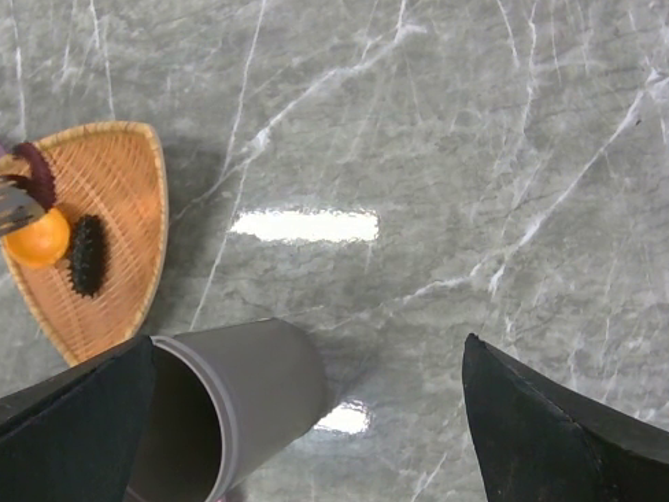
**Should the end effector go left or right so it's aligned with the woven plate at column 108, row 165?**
I'm going with left.

